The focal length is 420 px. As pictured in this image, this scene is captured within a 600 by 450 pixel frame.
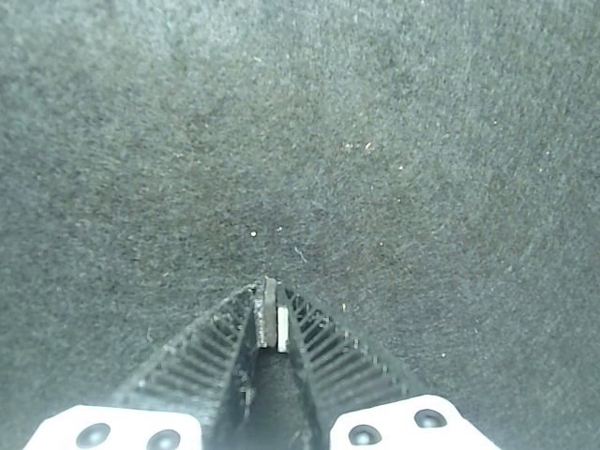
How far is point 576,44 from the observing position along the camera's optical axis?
12.0 cm

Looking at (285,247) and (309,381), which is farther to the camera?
(285,247)

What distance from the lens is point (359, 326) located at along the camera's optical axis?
0.14 metres

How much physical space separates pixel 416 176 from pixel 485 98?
0.096ft

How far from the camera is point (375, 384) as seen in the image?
10.0 cm

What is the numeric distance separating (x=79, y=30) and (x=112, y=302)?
0.08m

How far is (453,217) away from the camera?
0.445 ft

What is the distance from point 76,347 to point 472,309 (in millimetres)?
125

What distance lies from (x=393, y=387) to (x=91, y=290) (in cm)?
9.2

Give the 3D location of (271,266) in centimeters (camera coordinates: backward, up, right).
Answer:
(-13.2, -1.3, -1.2)

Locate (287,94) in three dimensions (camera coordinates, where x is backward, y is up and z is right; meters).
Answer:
(-0.125, 0.039, -0.007)

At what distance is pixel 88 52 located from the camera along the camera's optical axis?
0.12 meters

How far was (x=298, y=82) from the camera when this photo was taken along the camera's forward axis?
0.390ft

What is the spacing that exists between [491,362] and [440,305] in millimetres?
26

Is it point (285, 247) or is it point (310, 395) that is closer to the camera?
point (310, 395)

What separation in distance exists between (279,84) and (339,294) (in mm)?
67

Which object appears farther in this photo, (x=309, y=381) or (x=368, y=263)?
(x=368, y=263)

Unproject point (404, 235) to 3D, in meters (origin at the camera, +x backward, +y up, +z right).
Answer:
(-0.135, -0.003, 0.030)

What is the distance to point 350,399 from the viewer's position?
0.314 feet

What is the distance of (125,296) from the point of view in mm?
129

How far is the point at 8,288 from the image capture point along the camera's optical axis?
0.13 metres
